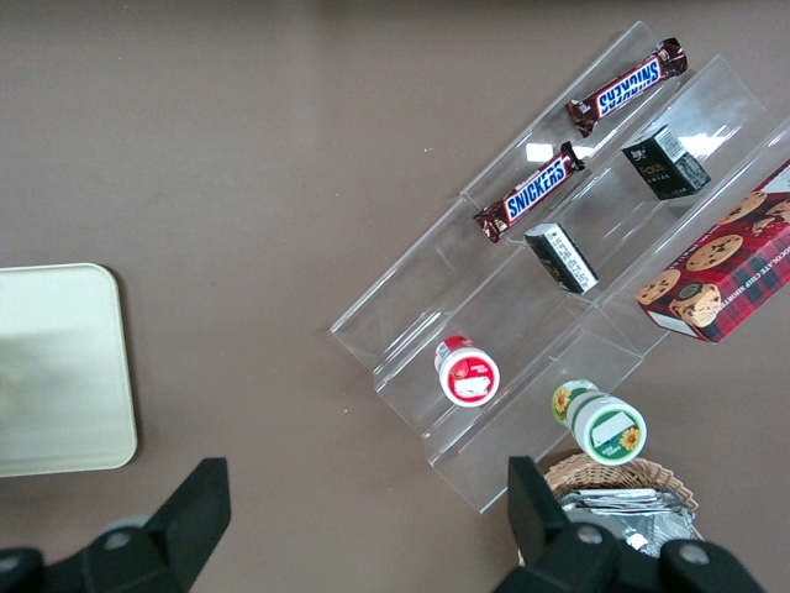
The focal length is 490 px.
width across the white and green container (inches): 2
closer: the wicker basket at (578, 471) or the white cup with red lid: white cup with red lid
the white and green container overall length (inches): 3
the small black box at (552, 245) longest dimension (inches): 3
